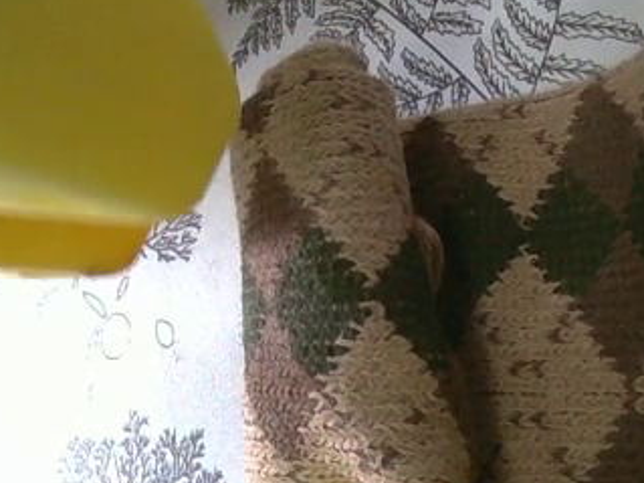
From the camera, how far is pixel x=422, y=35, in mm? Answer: approximately 129 millimeters
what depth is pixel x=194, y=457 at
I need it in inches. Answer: approximately 5.5 inches
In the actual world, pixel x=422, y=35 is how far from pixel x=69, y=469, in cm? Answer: approximately 10.6 centimeters
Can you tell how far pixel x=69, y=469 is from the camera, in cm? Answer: approximately 15.8 centimeters
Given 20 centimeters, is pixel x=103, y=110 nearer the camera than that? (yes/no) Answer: yes
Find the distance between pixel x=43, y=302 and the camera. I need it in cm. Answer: approximately 17.5 centimeters
